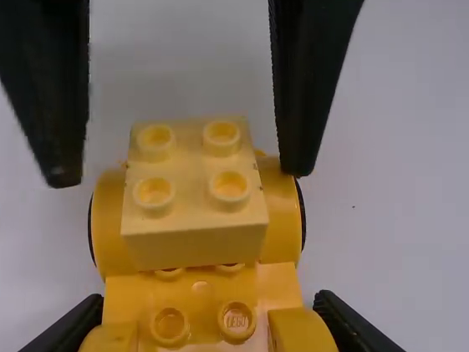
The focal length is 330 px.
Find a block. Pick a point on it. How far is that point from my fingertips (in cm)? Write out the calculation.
Where the fingertips would meet: at (210, 311), depth ≈ 9.5 cm
Block: at (195, 211), depth ≈ 7.2 cm
Ahead = object depth - fingertip depth = 7.2 - 9.5 = -2.3 cm
Right of the fingertips ≈ -0.3 cm
Down from the fingertips ≈ -3.0 cm
Distance = sqrt(ahead^2 + right^2 + down^2) = sqrt((-2.3)^2 + (-0.3)^2 + (-3.0)^2) = 3.8 cm
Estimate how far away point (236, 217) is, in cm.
7.0
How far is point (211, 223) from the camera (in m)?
0.070
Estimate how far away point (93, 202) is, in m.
0.085
